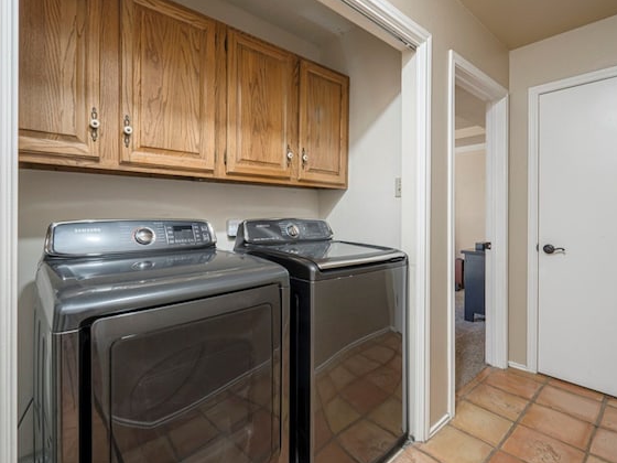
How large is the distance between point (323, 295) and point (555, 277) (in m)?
2.01

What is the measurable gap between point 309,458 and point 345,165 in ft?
5.49

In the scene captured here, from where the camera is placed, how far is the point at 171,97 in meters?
1.49

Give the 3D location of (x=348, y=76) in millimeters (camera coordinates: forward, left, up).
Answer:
(2290, -279, 1064)

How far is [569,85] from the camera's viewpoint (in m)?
2.28

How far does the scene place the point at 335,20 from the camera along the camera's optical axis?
83.3 inches

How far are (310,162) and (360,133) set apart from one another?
448mm

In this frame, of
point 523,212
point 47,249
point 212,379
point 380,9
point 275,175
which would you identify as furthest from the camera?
point 523,212

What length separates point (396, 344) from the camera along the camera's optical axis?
167 centimetres

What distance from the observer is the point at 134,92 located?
4.57 feet

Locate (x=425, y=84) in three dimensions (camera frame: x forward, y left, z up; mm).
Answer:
(1712, -607, 759)

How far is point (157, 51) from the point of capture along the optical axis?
4.75 feet

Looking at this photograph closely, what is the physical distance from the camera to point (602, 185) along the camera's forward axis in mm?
2163

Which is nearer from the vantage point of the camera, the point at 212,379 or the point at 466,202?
the point at 212,379

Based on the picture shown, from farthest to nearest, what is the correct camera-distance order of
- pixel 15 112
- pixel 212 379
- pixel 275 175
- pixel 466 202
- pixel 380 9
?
1. pixel 466 202
2. pixel 275 175
3. pixel 380 9
4. pixel 212 379
5. pixel 15 112

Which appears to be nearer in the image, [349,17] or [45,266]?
[45,266]

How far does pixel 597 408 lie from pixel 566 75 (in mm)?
2205

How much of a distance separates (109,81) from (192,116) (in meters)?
0.34

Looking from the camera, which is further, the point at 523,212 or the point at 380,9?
the point at 523,212

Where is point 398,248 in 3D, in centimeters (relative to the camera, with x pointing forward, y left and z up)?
(207, -56, -11)

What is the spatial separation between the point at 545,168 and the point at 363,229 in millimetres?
1438

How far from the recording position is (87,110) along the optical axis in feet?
4.21

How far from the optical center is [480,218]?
551cm
